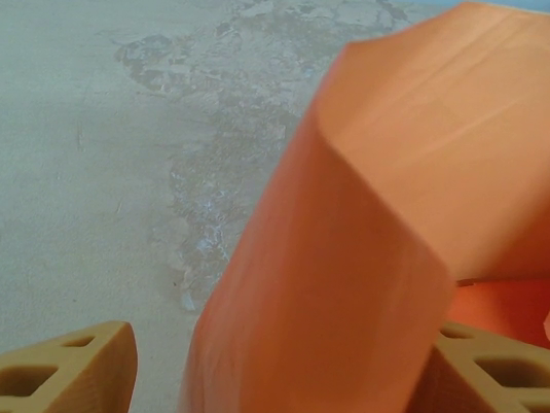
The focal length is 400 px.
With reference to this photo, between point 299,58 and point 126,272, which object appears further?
point 299,58

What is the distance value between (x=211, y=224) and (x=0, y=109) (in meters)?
0.177

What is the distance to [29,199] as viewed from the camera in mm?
249

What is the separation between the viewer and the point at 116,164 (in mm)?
279

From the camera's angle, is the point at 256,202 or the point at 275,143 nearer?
the point at 256,202

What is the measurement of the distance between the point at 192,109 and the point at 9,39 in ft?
0.541

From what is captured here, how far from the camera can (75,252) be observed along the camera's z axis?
23.8cm

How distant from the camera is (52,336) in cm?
21.2

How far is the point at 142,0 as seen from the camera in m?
0.387

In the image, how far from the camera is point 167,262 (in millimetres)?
250

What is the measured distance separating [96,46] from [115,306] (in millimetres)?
233

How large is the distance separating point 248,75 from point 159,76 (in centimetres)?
8.0

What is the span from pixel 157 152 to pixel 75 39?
14.3 cm

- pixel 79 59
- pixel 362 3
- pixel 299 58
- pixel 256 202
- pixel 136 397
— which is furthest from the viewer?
pixel 362 3

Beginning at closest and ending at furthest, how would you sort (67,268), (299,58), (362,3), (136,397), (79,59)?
(136,397) < (67,268) < (79,59) < (299,58) < (362,3)

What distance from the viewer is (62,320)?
0.217m

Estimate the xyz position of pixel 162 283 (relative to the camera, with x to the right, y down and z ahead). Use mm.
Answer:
(-68, 47, 242)

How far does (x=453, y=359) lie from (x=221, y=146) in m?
0.260

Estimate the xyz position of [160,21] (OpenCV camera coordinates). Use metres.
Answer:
(-0.111, -0.180, 0.377)

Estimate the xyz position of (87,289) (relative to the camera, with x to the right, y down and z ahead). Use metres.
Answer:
(-0.108, 0.048, 0.229)

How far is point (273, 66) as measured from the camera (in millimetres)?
380

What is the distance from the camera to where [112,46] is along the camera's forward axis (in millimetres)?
341

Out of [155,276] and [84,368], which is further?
[155,276]
